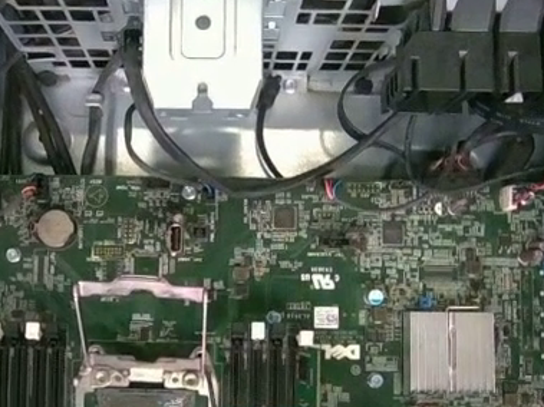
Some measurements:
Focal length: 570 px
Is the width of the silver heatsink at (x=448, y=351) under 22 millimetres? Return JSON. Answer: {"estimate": false}
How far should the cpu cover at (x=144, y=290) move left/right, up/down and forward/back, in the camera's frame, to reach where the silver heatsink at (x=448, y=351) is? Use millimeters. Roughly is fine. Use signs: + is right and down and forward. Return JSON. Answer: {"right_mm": 157, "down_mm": 31, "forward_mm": -13}
